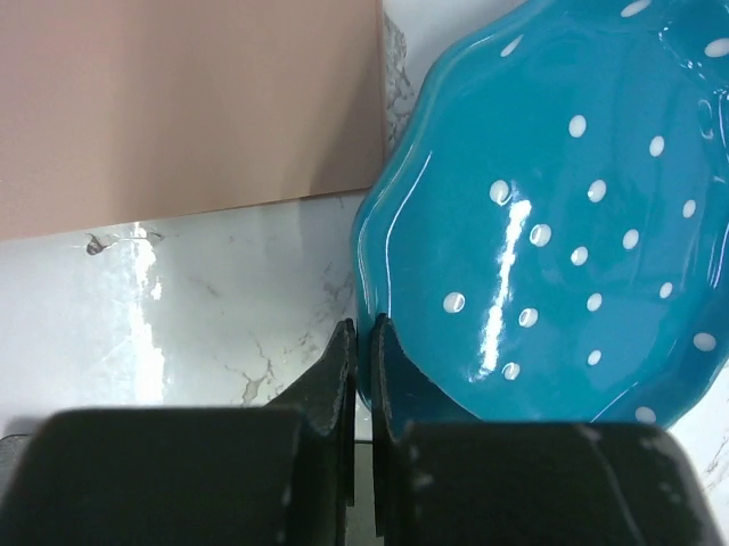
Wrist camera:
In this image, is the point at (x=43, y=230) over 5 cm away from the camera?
Yep.
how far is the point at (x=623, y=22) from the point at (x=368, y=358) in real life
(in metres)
0.142 m or so.
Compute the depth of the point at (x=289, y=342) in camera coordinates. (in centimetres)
Depth: 15.6 cm.
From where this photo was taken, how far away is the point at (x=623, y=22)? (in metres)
I'd say 0.148 m.
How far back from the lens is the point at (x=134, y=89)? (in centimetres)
11.4 cm, roughly.
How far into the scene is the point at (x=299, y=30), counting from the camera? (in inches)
The depth is 4.9 in.
